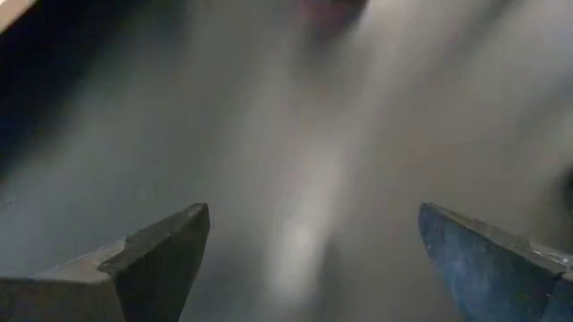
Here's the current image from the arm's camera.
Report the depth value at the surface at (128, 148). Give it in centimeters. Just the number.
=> 19.2
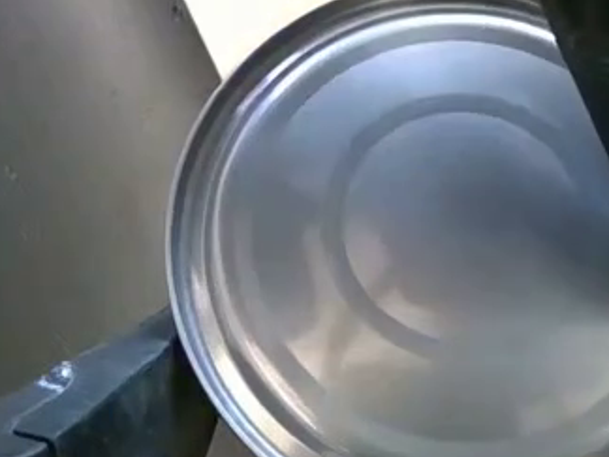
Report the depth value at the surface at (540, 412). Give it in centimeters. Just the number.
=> 7.7
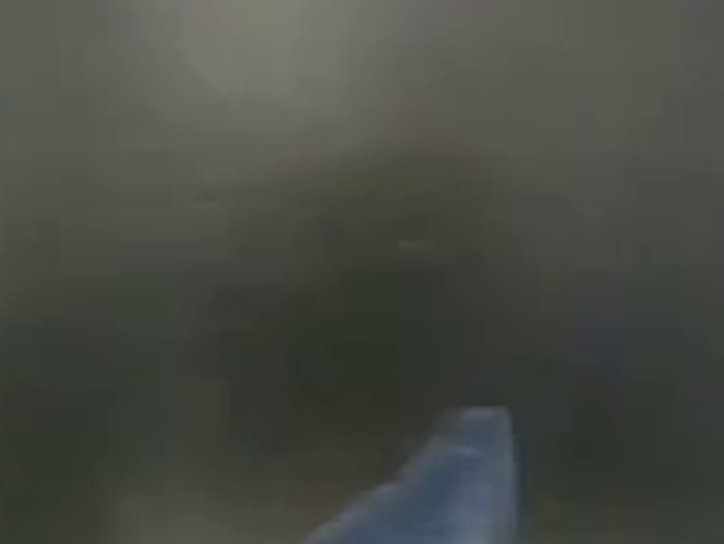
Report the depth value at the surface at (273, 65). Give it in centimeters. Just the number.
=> 14.6
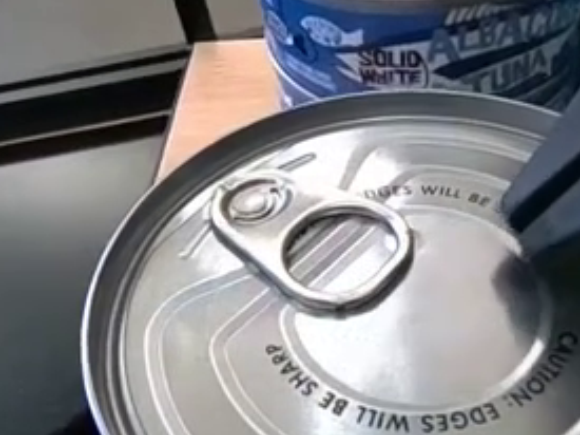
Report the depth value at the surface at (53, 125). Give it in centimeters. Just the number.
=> 30.2
